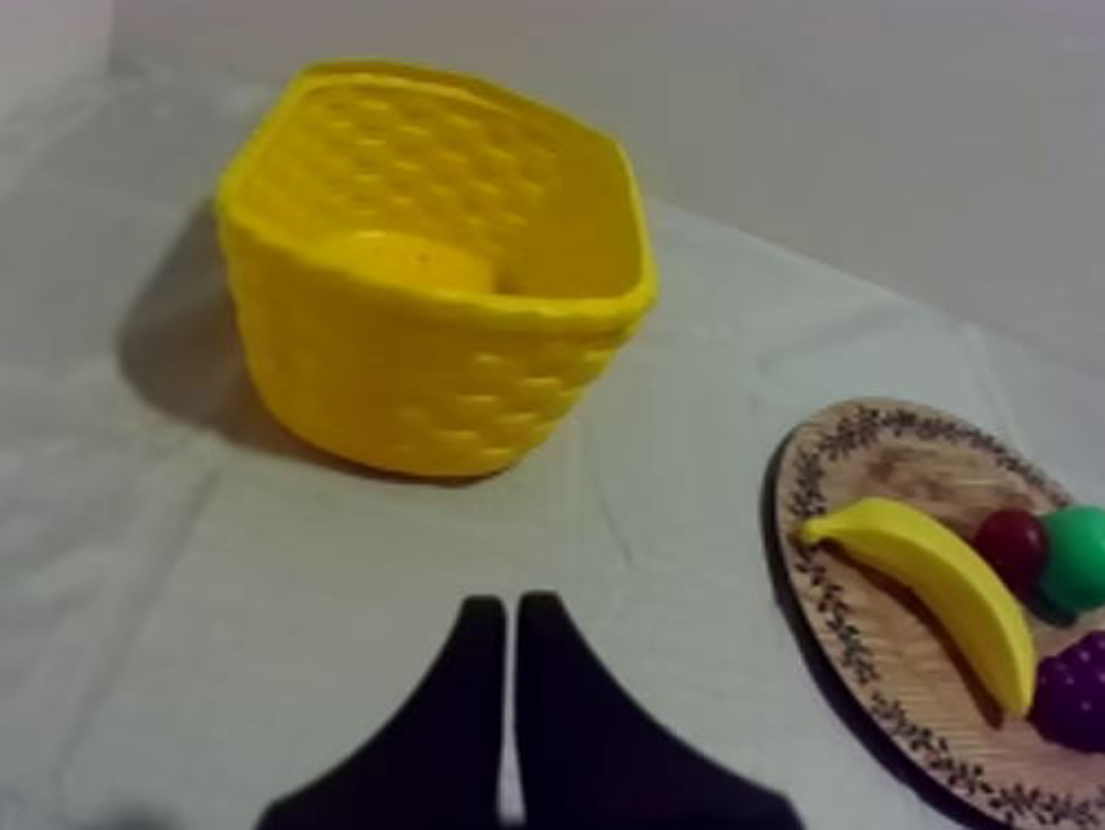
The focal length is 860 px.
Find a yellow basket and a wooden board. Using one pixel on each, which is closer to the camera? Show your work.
Yellow basket: pixel (413, 332), depth ≈ 31.4 cm
Wooden board: pixel (898, 663), depth ≈ 36.5 cm
Compare the depths: 31.4 < 36.5
Closer: yellow basket
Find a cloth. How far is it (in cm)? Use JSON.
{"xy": [16, 552], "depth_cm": 30.4}
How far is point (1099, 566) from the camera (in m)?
0.39
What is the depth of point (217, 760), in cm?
26.7
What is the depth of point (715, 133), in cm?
64.1
